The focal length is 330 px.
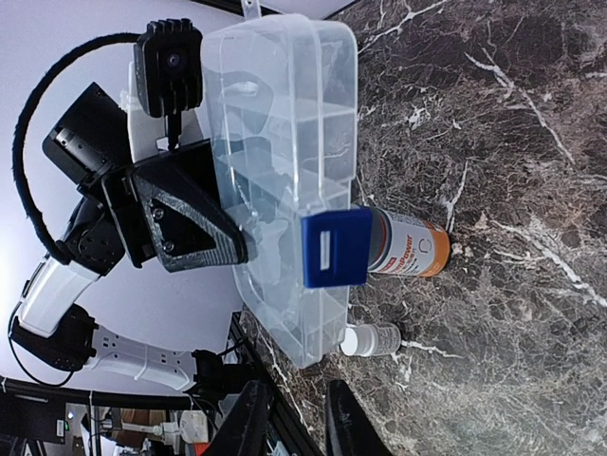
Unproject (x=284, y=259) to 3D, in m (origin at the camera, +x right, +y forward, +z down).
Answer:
(-0.003, 0.106, 0.010)

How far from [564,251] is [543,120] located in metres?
0.108

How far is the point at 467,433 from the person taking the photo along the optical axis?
0.218m

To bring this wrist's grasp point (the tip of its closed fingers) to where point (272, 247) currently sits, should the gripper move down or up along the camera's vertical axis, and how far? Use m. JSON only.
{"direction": "up", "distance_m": 0.045}

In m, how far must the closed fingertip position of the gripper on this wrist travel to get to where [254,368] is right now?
0.578

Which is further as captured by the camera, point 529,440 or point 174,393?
point 174,393

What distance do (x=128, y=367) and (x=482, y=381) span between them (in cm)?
47.3

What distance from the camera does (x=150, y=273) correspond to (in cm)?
69.2

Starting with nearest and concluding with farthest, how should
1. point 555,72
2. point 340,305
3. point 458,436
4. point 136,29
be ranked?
point 340,305 < point 555,72 < point 458,436 < point 136,29

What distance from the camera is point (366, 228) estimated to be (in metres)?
0.089

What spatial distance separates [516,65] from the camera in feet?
0.733

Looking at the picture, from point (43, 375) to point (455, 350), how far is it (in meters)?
0.913

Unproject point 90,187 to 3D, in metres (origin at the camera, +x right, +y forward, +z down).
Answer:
(-0.170, 0.233, -0.034)

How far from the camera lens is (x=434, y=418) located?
0.829 ft

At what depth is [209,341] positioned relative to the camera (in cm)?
79.7

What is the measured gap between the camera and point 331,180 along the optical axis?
0.088 metres

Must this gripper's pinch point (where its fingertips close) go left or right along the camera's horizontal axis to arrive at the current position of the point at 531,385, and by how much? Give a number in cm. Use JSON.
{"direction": "right", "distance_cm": 18.0}

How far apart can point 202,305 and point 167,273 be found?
0.123 metres

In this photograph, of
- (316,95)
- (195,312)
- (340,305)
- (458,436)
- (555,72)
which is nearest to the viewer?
(316,95)

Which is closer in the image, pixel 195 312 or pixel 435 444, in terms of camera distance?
pixel 435 444

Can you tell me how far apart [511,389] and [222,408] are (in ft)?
2.536

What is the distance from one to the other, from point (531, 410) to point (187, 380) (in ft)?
1.634

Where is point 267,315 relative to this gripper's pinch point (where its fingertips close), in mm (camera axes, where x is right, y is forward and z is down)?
(-12, 47, -13)

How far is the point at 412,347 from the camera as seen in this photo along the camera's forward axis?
29.9 cm

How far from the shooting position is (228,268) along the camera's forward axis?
774 mm

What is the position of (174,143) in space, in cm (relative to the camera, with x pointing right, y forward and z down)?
(-7.7, 19.3, -5.4)

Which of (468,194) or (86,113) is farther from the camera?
(468,194)
